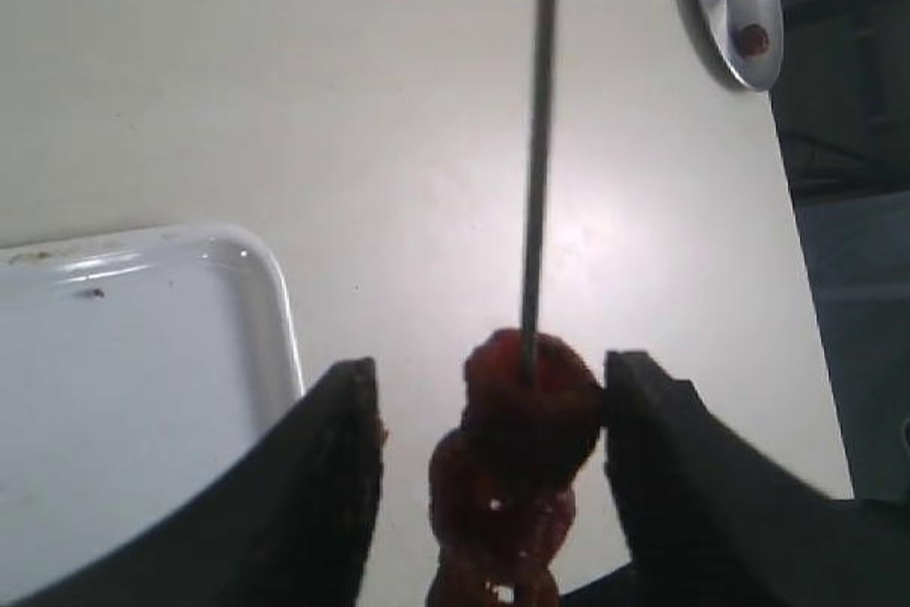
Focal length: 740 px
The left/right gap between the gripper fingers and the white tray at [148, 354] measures 4.8 inches left.
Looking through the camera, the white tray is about 10.7 inches away.
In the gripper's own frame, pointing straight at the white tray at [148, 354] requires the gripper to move down.
